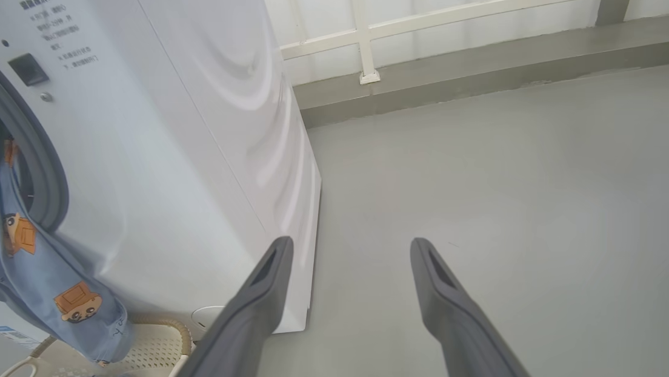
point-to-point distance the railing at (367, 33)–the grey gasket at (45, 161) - 97 cm.
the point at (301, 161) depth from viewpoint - 63 cm.
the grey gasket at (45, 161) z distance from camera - 29 cm.
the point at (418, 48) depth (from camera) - 119 cm.
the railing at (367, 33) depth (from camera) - 104 cm.
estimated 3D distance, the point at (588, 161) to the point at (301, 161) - 65 cm.
